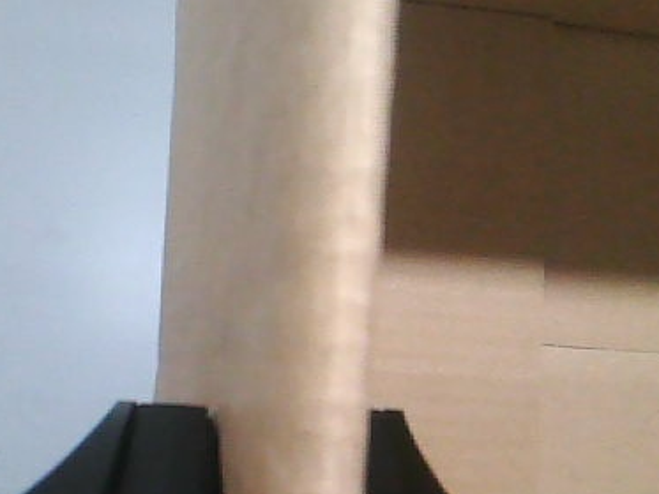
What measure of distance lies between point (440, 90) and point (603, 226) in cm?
8.6

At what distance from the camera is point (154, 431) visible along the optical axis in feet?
0.346

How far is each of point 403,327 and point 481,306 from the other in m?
0.033

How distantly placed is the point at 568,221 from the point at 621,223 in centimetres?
2.4

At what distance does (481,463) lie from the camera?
330 millimetres

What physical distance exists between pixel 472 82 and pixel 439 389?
0.391 feet

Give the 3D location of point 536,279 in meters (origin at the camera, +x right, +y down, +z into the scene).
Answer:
(0.079, 0.013, 0.346)

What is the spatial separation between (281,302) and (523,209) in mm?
270

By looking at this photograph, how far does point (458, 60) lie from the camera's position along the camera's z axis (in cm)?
34.5

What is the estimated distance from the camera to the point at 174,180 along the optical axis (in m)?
0.220

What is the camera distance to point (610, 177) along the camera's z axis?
365 millimetres

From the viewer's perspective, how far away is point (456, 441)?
0.328 metres

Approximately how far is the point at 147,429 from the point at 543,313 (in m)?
0.260

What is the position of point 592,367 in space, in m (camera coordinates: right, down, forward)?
(0.102, 0.047, 0.350)

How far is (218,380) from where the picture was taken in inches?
4.58

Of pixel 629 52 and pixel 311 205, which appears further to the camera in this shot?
pixel 629 52

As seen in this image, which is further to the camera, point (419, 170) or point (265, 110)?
point (419, 170)

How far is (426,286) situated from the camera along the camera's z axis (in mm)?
331

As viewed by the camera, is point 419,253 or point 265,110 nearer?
point 265,110

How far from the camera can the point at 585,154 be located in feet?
1.191

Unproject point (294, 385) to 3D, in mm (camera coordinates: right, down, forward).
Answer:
(-3, 14, 87)
